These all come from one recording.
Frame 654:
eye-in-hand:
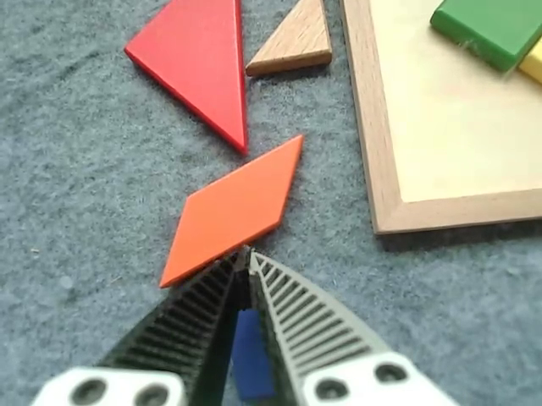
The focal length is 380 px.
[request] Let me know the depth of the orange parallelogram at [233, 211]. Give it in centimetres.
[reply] 13.8
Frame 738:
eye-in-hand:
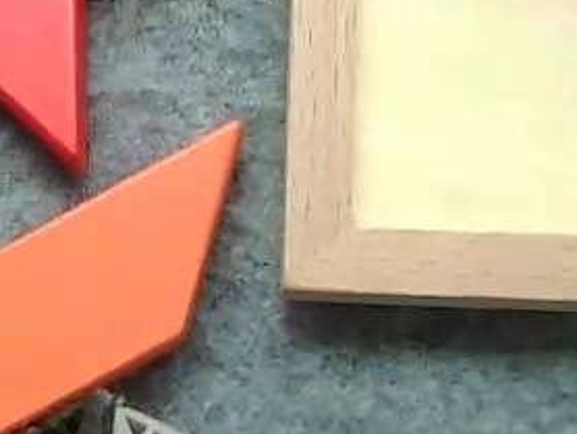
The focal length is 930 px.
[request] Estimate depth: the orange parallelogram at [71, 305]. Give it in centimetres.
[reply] 13.4
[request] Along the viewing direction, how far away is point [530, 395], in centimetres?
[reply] 14.2
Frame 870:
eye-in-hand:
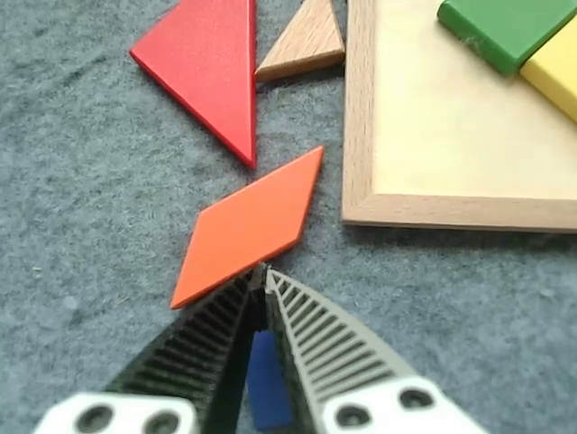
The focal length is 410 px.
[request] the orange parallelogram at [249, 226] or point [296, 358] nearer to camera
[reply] point [296, 358]
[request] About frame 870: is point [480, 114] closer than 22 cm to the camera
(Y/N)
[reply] Y
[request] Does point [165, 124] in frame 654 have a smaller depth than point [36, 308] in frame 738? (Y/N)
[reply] N
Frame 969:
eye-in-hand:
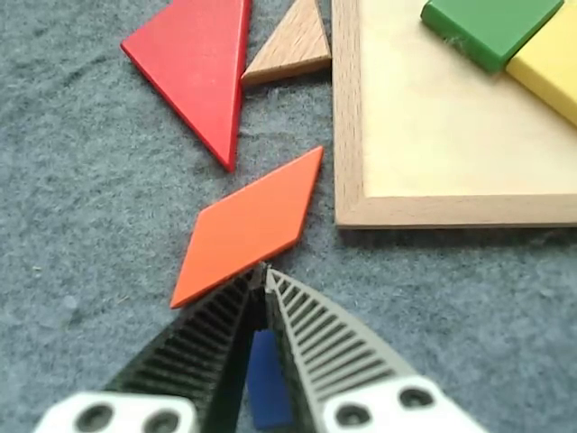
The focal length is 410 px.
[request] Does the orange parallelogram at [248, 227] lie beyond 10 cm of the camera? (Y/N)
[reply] Y
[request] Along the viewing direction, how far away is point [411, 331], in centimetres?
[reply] 13.4
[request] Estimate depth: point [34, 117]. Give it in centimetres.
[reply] 16.4
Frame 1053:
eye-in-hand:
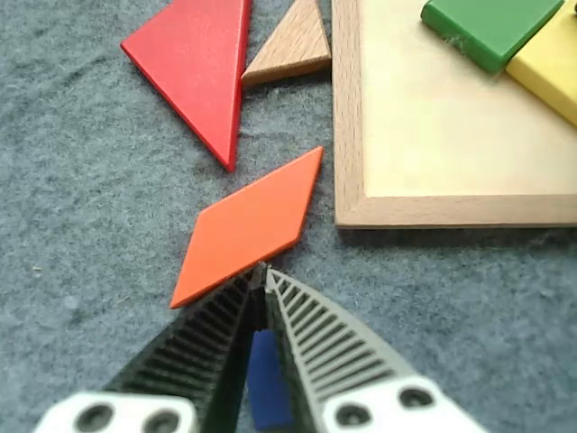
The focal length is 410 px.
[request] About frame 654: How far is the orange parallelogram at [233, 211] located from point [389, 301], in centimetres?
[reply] 6.4
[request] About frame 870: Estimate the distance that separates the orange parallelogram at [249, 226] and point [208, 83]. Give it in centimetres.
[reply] 5.6
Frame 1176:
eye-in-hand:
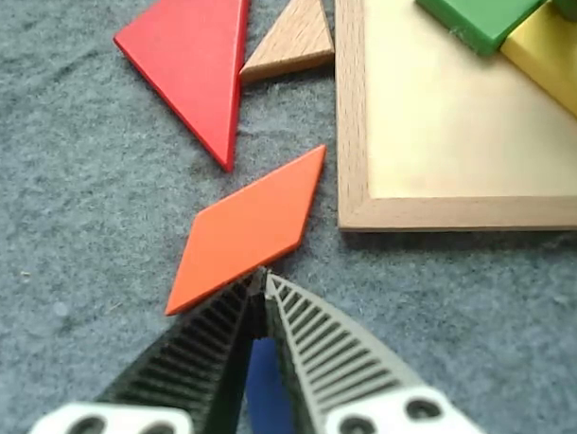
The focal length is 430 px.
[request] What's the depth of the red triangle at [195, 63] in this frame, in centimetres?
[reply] 15.3
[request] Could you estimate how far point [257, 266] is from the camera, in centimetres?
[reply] 13.6
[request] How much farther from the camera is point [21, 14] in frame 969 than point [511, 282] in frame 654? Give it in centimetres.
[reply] 4.0
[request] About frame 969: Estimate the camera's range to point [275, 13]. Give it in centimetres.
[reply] 16.4
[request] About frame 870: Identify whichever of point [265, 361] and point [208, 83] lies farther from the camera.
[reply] point [208, 83]
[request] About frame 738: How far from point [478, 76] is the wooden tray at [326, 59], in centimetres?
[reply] 2.4
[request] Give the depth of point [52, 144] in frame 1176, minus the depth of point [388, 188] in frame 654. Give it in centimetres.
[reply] 2.5
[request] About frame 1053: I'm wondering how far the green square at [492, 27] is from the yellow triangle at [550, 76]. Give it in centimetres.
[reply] 2.6
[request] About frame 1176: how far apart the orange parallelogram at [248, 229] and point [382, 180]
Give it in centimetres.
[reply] 4.8
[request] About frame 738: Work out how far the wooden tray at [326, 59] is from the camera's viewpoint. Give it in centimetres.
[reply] 14.7
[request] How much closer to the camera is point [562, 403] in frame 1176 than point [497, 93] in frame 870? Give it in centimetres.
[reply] 2.0
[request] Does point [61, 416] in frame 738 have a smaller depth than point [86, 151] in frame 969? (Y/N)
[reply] Y
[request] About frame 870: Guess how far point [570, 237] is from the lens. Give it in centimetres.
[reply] 13.5
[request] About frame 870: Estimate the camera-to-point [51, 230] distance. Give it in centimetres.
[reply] 15.3
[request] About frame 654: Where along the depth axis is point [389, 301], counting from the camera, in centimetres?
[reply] 13.5
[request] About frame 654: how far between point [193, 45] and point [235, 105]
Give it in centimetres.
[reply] 3.2
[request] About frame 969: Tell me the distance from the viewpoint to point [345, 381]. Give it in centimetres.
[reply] 7.9
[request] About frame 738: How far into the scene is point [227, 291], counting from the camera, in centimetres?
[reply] 14.5
